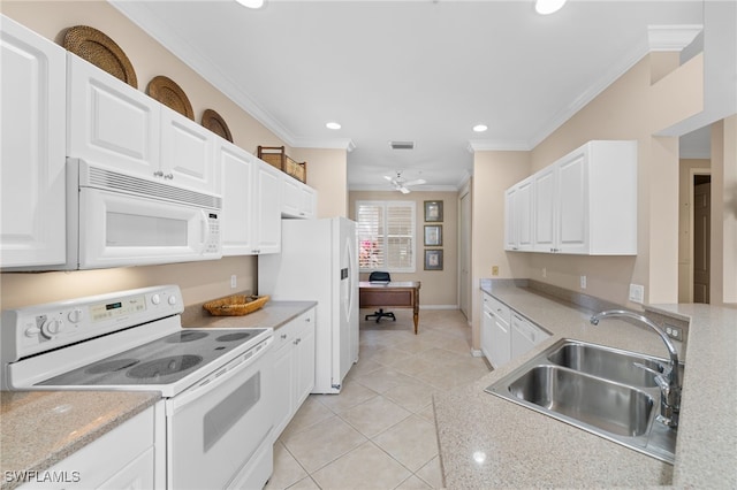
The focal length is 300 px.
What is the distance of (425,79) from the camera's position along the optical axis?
242 centimetres

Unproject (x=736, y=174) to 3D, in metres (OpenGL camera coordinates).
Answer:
(2.49, 0.48, -2.05)

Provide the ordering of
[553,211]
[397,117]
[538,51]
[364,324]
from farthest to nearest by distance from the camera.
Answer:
[364,324] > [397,117] > [553,211] > [538,51]

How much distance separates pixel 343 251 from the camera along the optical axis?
303cm

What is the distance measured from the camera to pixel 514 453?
79 centimetres

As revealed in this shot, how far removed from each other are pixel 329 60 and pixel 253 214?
1.27 metres

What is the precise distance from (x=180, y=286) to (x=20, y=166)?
4.02 ft

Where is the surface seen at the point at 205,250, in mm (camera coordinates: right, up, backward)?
(-914, -29, -1699)

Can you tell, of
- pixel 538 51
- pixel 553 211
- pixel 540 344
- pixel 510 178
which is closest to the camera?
pixel 540 344

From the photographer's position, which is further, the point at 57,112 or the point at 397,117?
the point at 397,117

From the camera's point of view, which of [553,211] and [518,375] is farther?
[553,211]

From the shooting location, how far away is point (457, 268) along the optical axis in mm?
6637

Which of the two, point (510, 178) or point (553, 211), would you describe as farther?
point (510, 178)

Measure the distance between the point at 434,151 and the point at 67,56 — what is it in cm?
384

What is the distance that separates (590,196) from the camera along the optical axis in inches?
83.4

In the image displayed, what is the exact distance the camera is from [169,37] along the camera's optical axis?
1.92 metres

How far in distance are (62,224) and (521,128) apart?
152 inches

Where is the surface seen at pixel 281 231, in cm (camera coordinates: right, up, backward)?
(-83, 13, -290)

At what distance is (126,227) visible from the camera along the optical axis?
4.19 ft

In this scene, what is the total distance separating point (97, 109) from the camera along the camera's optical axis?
121 centimetres

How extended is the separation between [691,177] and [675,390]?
14.4 ft

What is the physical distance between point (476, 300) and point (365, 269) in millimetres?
3149

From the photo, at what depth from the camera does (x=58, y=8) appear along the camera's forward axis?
1355 mm
